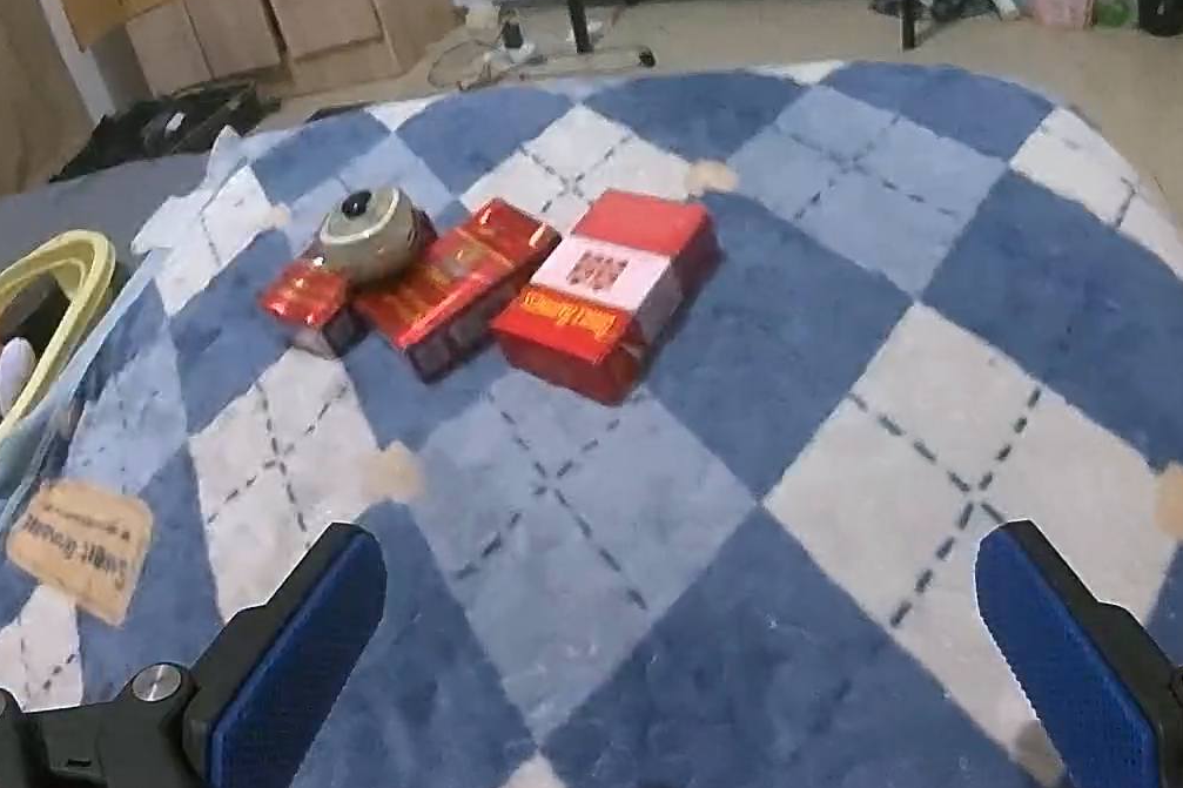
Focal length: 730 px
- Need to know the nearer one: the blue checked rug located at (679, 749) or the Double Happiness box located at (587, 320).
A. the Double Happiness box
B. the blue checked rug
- B
